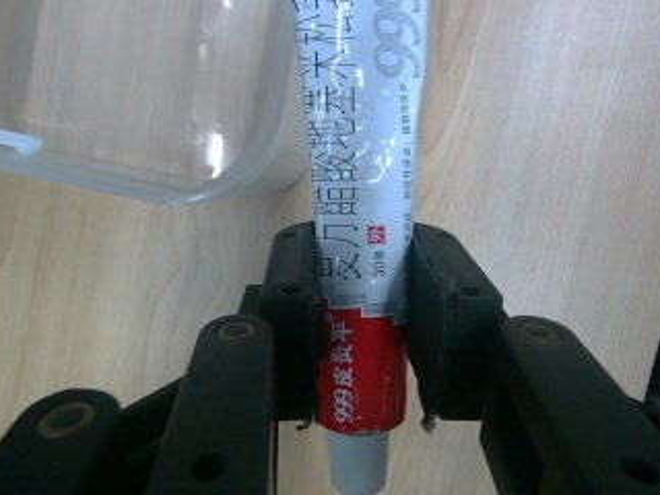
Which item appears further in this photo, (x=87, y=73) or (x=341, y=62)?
(x=87, y=73)

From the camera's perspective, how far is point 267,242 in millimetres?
236

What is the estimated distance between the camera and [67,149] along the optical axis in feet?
0.805

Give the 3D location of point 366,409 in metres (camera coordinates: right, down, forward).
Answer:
(0.008, 0.035, 0.097)

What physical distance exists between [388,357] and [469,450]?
0.167 m

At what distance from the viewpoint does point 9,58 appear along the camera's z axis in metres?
0.244

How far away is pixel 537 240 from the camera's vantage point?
0.719 feet

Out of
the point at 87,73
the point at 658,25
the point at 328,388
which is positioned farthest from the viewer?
the point at 87,73

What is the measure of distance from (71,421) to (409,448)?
20.9 cm

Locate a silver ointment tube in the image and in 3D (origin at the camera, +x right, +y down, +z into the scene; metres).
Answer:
[361,174], at (0.006, -0.014, 0.088)

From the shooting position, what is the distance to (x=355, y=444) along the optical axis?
0.100 m

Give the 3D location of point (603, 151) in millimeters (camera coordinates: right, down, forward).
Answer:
(129, -45, 212)

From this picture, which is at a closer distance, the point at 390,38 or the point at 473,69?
the point at 390,38

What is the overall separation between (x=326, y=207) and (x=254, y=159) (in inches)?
5.99

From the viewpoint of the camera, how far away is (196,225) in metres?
0.240

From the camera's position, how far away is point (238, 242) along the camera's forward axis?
9.38 inches

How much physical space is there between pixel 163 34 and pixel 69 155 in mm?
86

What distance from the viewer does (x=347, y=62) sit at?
82mm
